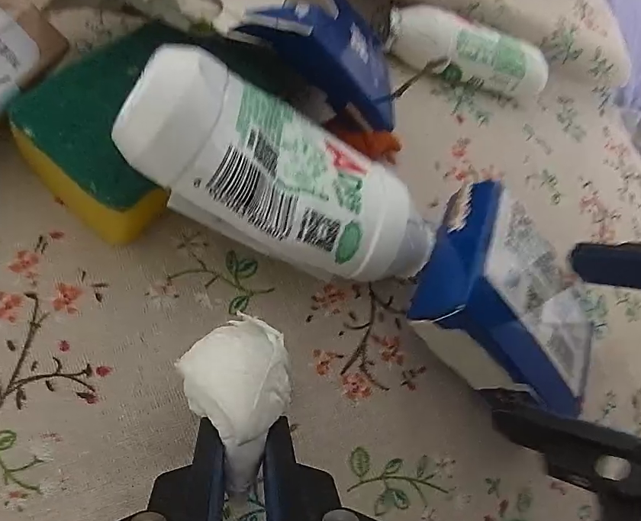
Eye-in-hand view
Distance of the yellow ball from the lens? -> The camera can't see the yellow ball from here.
Let me check the distance from point (521, 458) to the crumpled white tissue ball at (237, 382). -> about 0.134 m
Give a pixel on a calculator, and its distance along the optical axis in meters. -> I can't spot any calculator.
